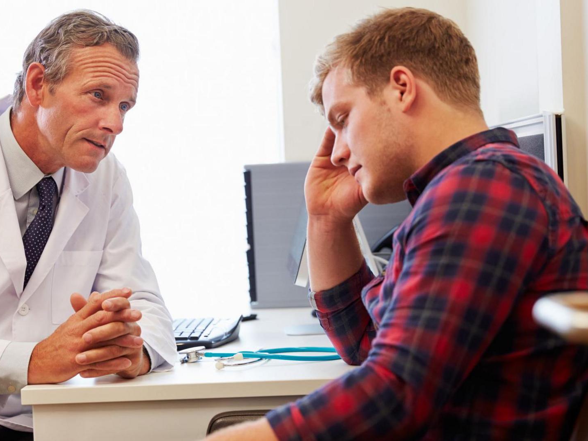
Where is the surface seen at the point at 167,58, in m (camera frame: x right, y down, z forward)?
(-0.54, -0.70, 2.94)

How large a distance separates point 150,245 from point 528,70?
5.89ft

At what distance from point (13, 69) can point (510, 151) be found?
2.72 meters

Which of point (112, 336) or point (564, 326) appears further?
point (112, 336)

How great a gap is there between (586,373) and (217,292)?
2.35 metres

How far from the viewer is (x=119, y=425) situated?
3.60ft

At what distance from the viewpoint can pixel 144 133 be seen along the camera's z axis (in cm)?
294

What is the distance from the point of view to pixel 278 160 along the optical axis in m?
2.94

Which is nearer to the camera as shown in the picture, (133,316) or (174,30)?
(133,316)

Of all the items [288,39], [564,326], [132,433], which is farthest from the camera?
[288,39]

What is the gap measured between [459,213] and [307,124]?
206 centimetres

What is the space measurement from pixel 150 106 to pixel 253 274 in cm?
116

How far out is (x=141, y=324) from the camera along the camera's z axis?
1314 mm

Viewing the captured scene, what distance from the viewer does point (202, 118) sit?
294cm

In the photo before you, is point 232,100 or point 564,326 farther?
point 232,100

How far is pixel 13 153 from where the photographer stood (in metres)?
1.45

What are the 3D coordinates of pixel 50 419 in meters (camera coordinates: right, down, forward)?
(-0.39, 0.32, 1.09)

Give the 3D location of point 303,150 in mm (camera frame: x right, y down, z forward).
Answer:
(37, -279, 2714)

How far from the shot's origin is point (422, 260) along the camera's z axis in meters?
0.69

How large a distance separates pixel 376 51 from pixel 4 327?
37.7 inches

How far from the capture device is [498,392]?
2.37 feet

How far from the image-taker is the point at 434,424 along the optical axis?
76 cm

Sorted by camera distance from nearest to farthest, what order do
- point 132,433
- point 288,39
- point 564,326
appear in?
point 564,326
point 132,433
point 288,39
